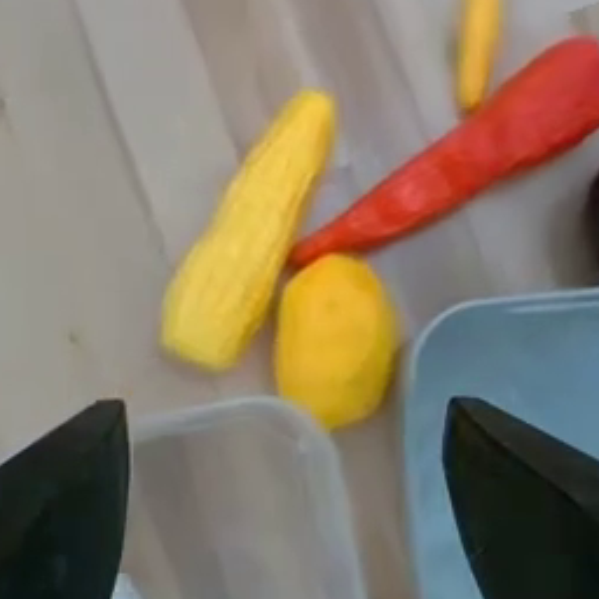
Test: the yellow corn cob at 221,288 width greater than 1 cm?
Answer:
yep
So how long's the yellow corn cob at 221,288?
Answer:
12.1 cm
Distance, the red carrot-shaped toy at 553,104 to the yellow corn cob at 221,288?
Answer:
14.5 cm
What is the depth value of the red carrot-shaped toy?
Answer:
28.6 cm
